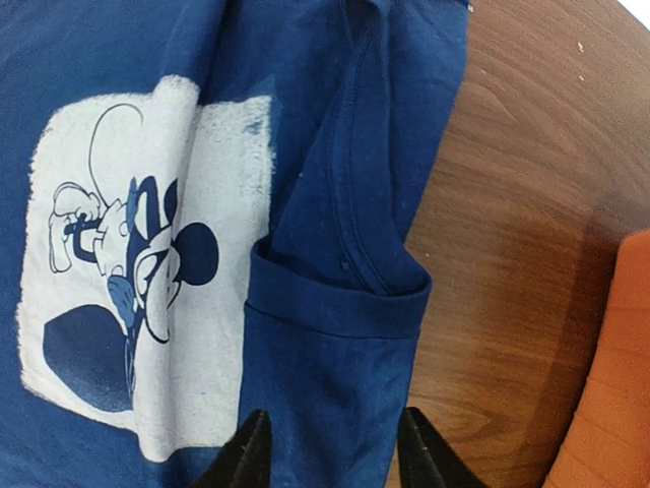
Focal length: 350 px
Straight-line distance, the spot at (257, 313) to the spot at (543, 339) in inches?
~6.7 in
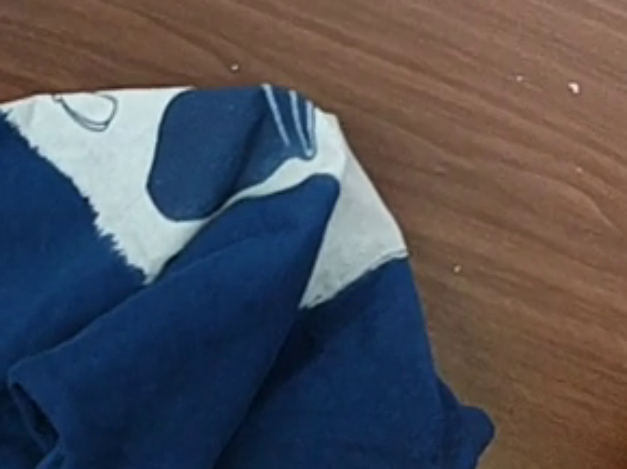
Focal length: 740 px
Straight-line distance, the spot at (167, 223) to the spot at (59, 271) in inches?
~1.7 in
